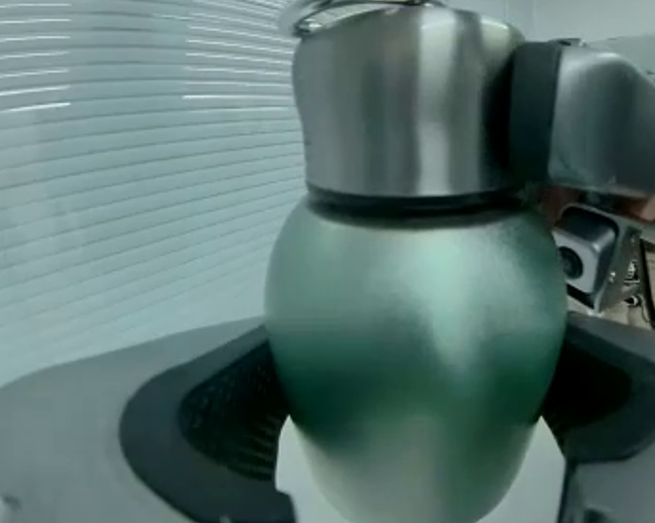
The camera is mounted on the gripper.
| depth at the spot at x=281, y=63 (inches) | 17.7 |
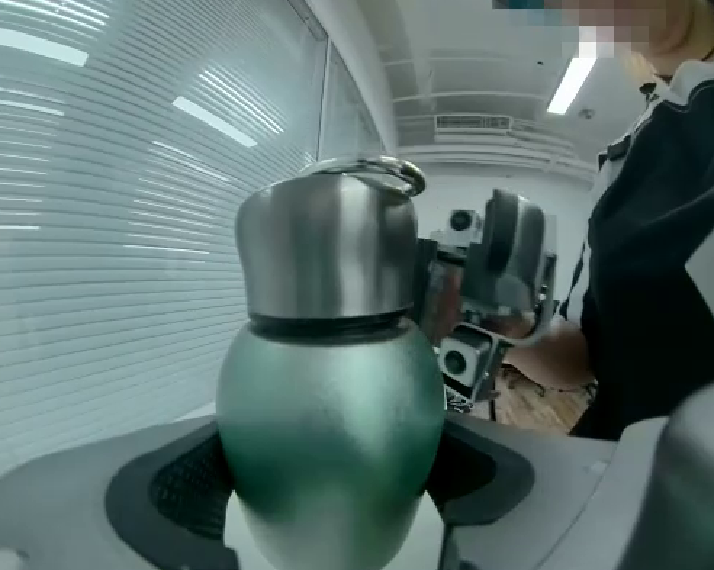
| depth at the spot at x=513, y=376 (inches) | 97.9 |
